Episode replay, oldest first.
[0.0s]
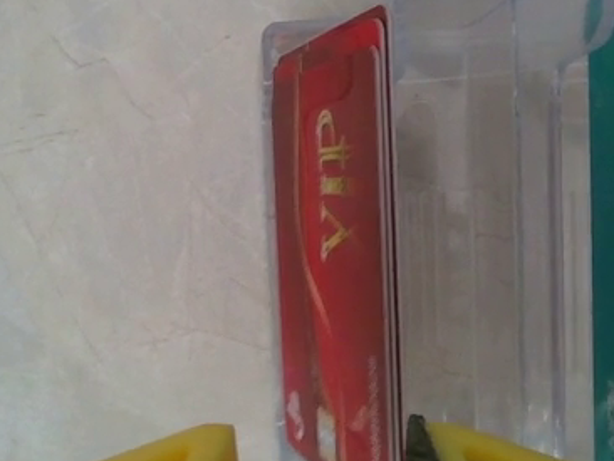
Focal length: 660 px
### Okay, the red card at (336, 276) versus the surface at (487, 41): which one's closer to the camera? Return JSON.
{"result": "red card at (336, 276)"}

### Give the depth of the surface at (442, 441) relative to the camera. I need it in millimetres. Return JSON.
{"result_mm": 82}

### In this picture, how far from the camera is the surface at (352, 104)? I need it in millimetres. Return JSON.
{"result_mm": 115}

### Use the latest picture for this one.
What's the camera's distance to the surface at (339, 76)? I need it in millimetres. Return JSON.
{"result_mm": 120}

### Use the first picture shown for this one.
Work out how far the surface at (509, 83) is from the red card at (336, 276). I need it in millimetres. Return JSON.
{"result_mm": 67}

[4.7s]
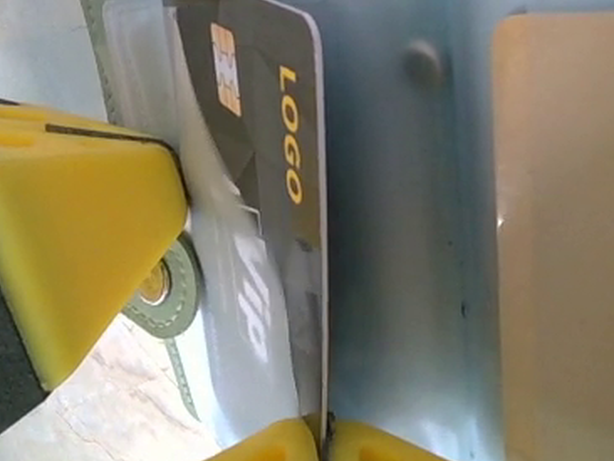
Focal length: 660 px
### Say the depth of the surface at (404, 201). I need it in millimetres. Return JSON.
{"result_mm": 92}

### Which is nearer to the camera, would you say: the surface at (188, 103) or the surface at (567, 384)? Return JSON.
{"result": "surface at (567, 384)"}

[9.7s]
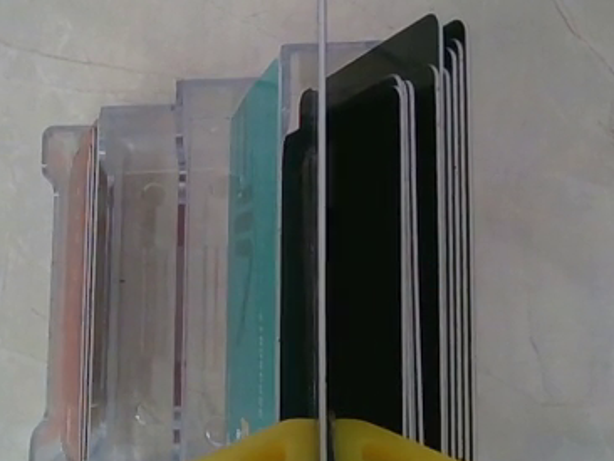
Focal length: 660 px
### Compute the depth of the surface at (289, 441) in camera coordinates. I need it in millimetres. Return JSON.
{"result_mm": 83}

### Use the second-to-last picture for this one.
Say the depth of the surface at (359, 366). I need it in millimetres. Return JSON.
{"result_mm": 111}

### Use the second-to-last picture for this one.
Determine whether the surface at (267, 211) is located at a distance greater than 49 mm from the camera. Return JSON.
{"result": true}

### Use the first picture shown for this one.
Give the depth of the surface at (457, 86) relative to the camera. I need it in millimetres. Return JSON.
{"result_mm": 155}

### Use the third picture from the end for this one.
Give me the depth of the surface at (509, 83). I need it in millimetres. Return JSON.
{"result_mm": 154}

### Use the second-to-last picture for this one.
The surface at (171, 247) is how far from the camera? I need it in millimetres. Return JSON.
{"result_mm": 125}

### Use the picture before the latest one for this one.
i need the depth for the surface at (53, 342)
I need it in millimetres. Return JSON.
{"result_mm": 93}

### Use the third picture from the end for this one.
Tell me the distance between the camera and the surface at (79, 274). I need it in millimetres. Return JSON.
{"result_mm": 167}

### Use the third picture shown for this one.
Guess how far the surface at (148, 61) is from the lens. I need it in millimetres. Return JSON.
{"result_mm": 220}

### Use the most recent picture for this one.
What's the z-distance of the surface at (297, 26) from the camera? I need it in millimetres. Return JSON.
{"result_mm": 218}

